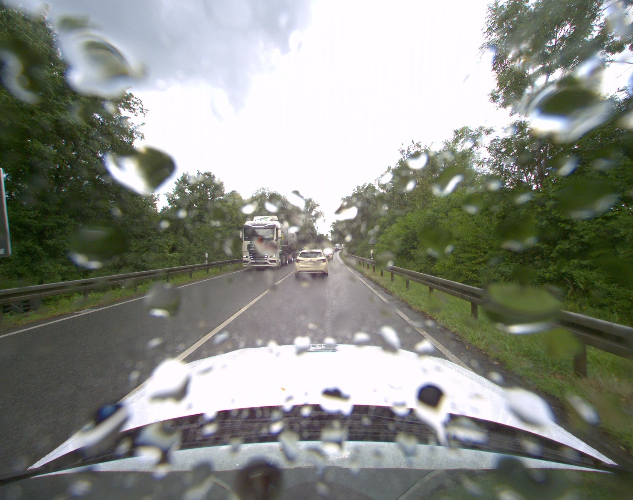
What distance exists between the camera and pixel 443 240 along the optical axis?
12.6m

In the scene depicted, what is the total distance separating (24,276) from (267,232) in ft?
45.3

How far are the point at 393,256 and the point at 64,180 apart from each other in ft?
60.7

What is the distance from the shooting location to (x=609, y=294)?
5450 millimetres

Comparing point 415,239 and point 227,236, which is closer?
point 415,239

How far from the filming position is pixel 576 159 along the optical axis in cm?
832

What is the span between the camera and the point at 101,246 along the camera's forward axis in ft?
35.7

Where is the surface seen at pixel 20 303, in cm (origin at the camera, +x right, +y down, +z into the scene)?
(-726, 128, 635)

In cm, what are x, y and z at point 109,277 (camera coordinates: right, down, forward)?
(-807, 106, 1011)

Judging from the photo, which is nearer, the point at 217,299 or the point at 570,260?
the point at 570,260

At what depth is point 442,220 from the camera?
1292 cm

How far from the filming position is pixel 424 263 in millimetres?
13298

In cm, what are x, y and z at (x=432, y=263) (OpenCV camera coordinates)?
(587, 69, 1331)

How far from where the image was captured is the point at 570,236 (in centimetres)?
622

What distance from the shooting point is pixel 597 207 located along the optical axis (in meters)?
6.69

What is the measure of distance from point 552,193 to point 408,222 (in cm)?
1102

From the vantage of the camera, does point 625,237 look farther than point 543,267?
No

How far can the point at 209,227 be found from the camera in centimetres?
2569

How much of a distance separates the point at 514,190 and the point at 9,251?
1416 centimetres

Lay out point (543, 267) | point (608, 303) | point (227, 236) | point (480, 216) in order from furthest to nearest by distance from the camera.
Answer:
point (227, 236), point (480, 216), point (543, 267), point (608, 303)

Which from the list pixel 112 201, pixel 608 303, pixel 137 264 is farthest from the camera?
pixel 137 264

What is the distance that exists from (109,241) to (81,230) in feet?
3.88

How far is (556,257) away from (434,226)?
25.0 feet
